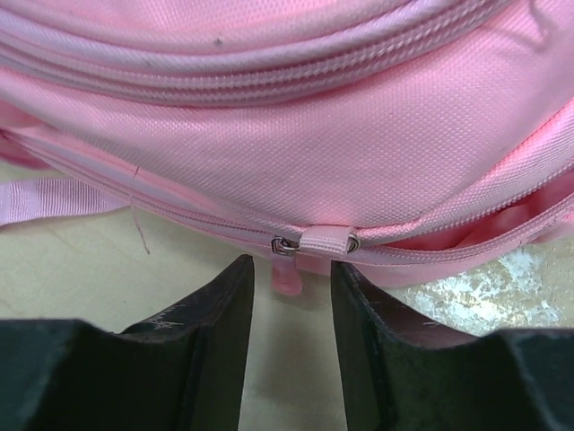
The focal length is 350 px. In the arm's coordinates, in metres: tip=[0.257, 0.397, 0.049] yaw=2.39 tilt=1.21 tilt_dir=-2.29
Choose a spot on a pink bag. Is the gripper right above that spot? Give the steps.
Pink bag: pixel (391, 136)
Spot straight below the gripper: (290, 263)
Error right in the picture ≈ 0.029 m
Error up in the picture ≈ 0.008 m
Picture right, in the arm's axes = (cos(yaw), sin(yaw)) = (cos(2.39), sin(2.39)) = (-0.731, 0.683)
Picture up, in the arm's axes = (-sin(yaw), cos(yaw)) = (-0.683, -0.731)
Move = error right × picture right + error up × picture up = 0.029 × (-0.731, 0.683) + 0.008 × (-0.683, -0.731) = (-0.027, 0.014) m
Target = tip + move = (0.257, 0.397) + (-0.027, 0.014) = (0.230, 0.411) m
Length of the move = √((-0.027)² + 0.014²) = 0.030 m
Lined up (within 0.02 m)? 0.030 ≥ 0.02, so no
